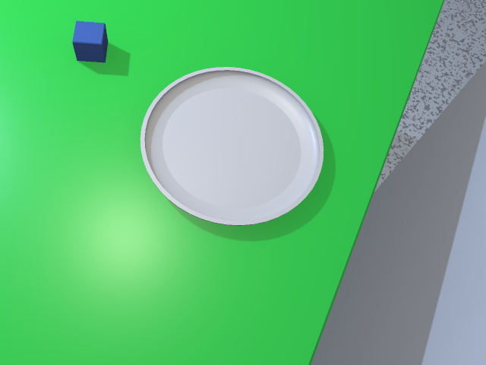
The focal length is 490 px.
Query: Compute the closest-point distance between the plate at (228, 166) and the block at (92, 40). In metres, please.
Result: 0.065 m
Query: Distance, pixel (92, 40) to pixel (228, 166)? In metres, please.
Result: 0.165 m
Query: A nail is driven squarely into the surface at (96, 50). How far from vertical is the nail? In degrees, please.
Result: 90 degrees
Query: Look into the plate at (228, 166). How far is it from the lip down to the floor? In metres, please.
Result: 0.009 m
